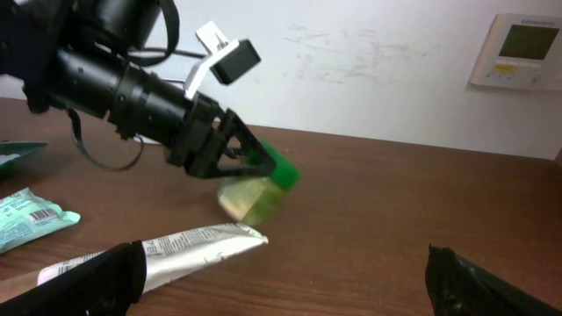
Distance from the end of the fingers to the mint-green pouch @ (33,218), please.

about 333 mm

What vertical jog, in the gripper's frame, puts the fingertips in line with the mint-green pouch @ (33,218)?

113 mm down

